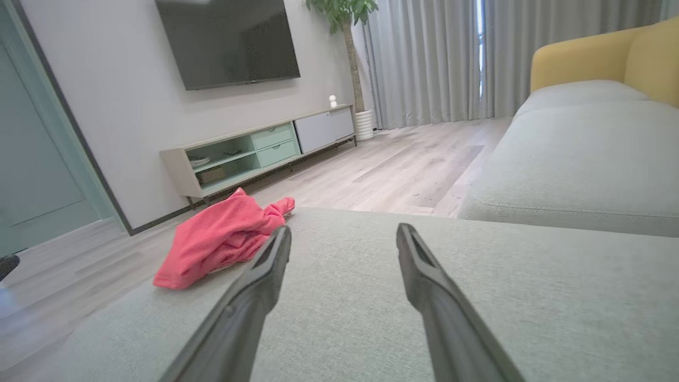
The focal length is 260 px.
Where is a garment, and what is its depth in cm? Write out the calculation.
Location: (220, 237)
Opposite edges: (204, 210), (236, 262)
Size in the image = √((236 - 204)² + (262 - 210)²) = 61 px
Actual size ≈ 9.2 cm
Distance = focal length × actual size / size in the image = 260 × 9.2 / 61 = 39.2 cm
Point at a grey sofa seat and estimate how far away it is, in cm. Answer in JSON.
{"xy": [571, 289], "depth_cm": 23.2}
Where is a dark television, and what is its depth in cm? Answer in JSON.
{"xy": [229, 37], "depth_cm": 210.4}
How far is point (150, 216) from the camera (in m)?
1.912
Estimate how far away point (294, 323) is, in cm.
27.5
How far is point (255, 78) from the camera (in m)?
2.318
